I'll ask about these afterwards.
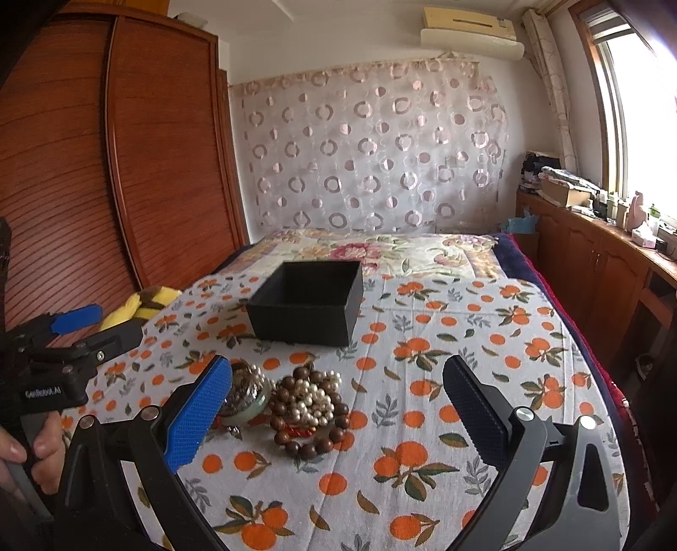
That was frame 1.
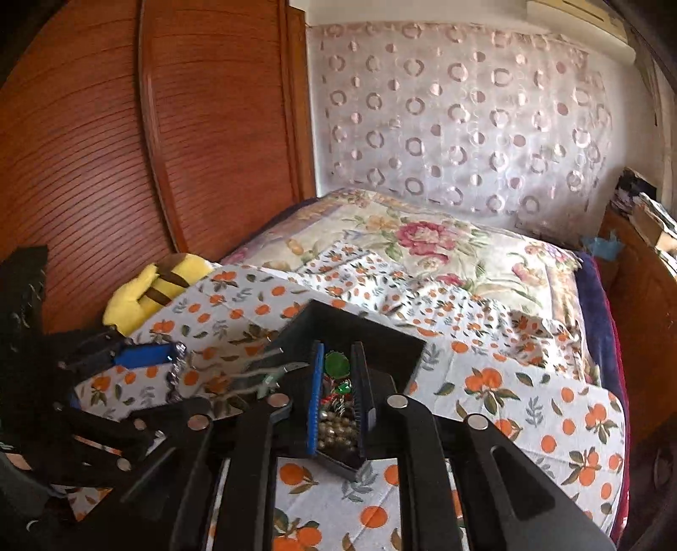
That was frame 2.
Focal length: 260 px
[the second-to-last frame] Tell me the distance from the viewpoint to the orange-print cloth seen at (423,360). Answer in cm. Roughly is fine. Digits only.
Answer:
27
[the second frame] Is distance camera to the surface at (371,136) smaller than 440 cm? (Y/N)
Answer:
Y
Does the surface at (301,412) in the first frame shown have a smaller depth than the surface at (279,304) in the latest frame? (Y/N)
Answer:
Y
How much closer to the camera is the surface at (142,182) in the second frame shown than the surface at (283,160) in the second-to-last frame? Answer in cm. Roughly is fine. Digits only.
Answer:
145
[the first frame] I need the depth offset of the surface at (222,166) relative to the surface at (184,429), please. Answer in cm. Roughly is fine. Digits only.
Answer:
117
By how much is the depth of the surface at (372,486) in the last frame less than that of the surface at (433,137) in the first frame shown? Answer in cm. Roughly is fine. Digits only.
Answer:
156
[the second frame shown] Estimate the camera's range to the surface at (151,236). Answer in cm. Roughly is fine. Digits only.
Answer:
72
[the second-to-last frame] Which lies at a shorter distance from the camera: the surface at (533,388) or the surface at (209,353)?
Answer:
surface at (533,388)
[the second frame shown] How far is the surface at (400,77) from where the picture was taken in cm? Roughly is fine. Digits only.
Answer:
141
